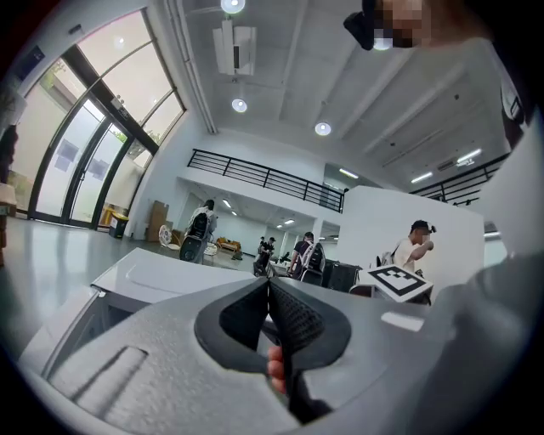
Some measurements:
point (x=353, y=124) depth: 3.57 metres.
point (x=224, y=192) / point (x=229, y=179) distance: 0.47 metres.
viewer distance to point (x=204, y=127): 4.17 metres.
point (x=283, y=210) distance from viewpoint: 4.39 metres.
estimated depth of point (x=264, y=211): 4.93 metres.
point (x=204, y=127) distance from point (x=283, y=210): 4.52 metres.
